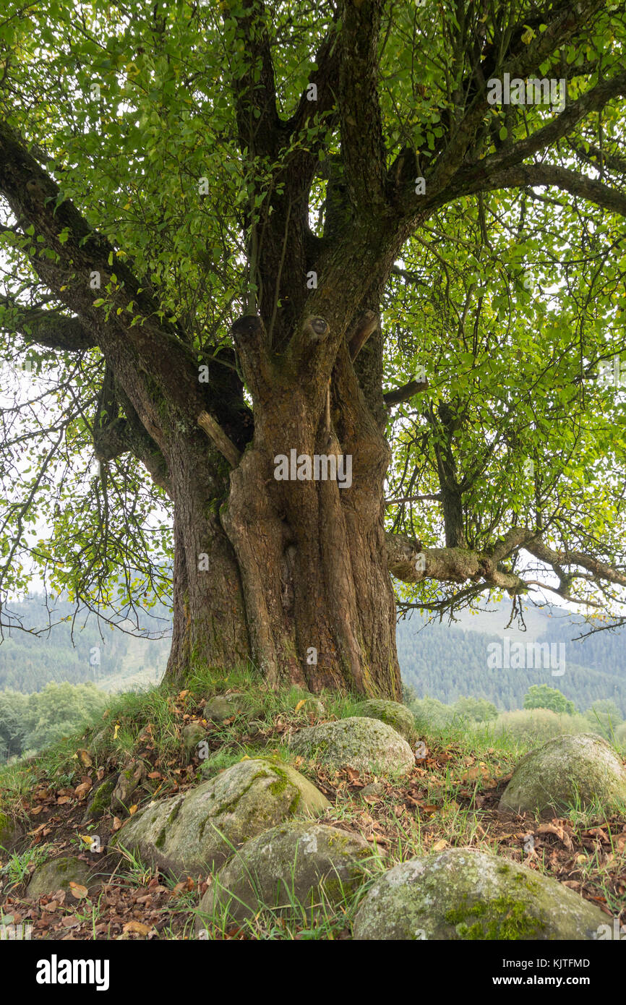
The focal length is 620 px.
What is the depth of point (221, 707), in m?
5.22
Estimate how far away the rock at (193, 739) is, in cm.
500.8
